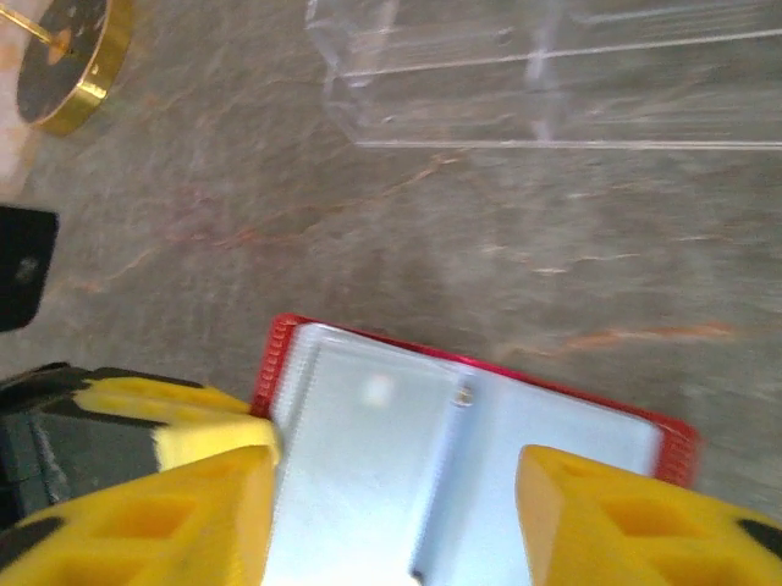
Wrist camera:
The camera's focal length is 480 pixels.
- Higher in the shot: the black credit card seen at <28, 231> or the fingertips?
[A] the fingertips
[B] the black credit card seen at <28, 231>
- [B]
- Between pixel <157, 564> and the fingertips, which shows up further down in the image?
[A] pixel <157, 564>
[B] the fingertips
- [A]
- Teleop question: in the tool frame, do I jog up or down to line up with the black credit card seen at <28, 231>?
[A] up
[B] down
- [A]
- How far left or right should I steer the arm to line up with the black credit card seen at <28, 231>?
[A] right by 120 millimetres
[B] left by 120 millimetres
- [B]
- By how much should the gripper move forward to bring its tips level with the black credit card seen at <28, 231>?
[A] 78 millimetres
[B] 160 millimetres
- [A]
